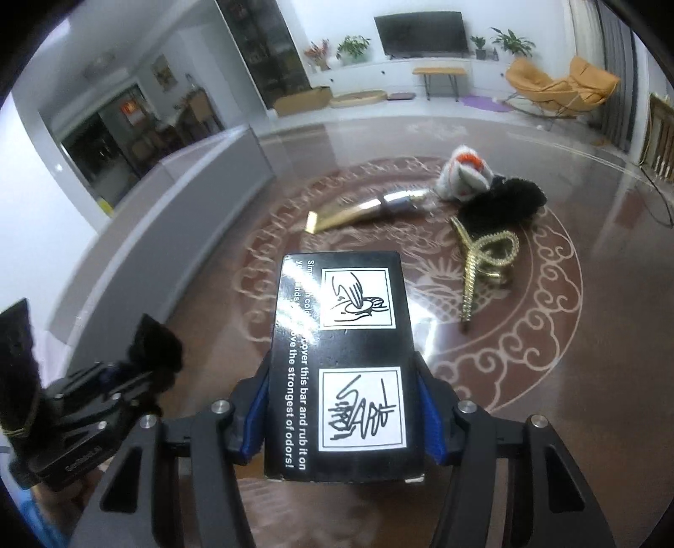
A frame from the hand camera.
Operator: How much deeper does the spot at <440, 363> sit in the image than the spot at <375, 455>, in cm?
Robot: 8.5 centimeters
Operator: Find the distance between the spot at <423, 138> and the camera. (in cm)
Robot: 33.3 centimeters
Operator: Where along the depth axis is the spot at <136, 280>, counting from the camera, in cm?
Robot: 23.2 centimeters
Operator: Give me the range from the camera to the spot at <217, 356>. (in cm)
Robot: 21.0 centimeters
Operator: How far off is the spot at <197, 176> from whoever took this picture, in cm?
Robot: 27.5 centimeters
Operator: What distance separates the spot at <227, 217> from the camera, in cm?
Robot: 33.7 centimeters
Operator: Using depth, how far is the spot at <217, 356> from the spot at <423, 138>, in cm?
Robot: 39.5 centimeters
